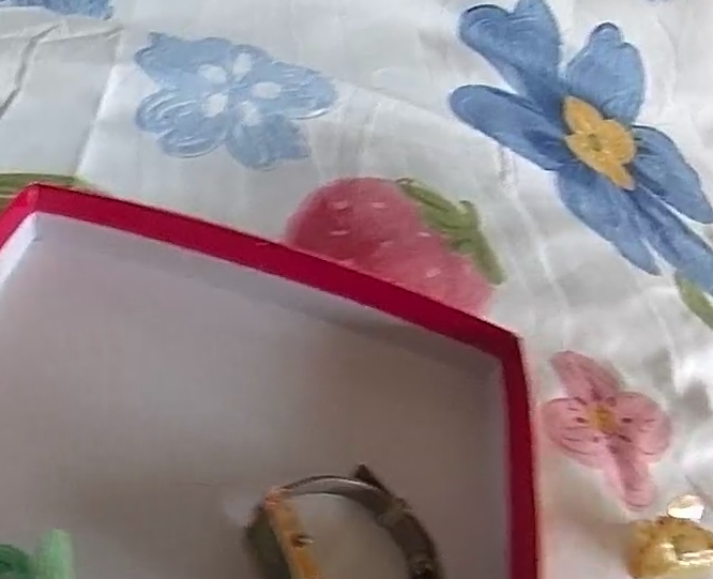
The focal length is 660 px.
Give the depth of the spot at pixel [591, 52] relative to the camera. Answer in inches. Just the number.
20.9
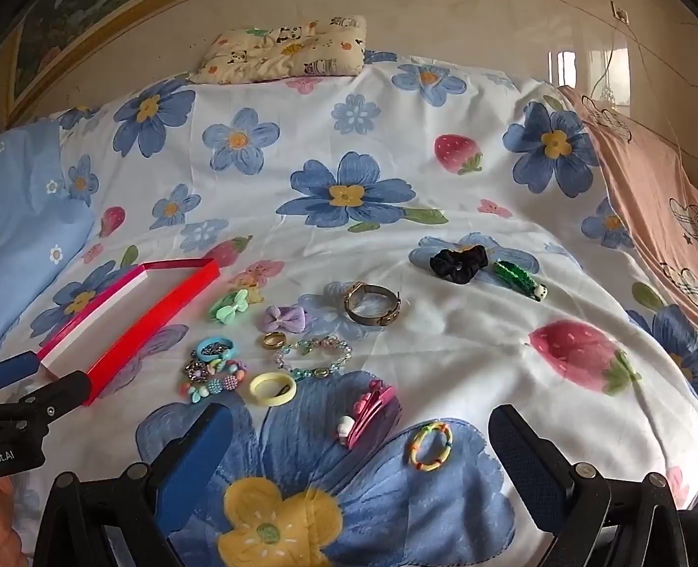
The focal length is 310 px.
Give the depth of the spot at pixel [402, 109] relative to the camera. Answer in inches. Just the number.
24.8
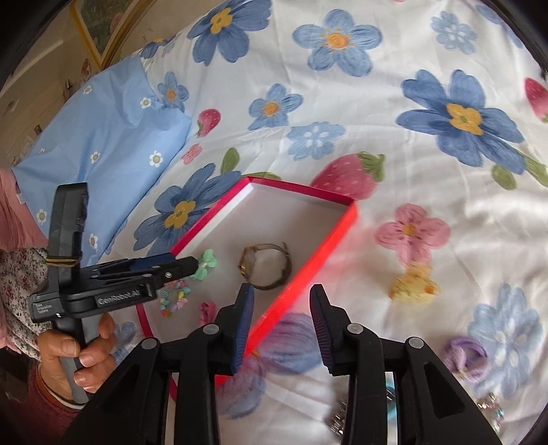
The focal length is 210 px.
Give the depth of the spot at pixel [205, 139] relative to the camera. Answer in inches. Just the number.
21.6
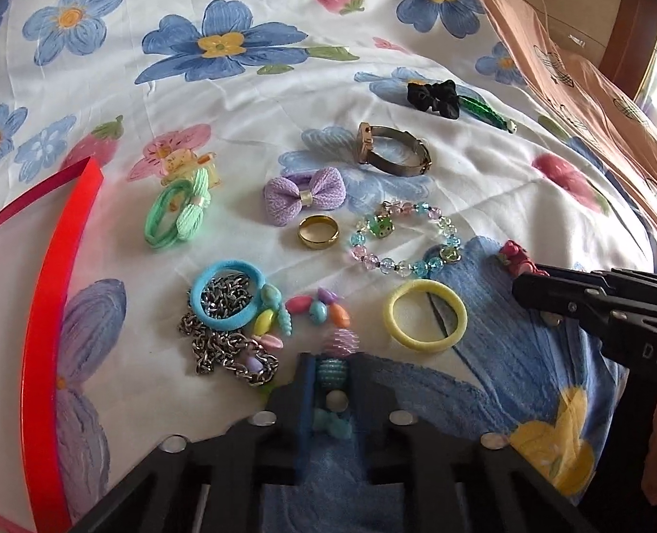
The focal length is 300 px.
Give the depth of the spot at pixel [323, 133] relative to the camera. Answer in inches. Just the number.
9.1
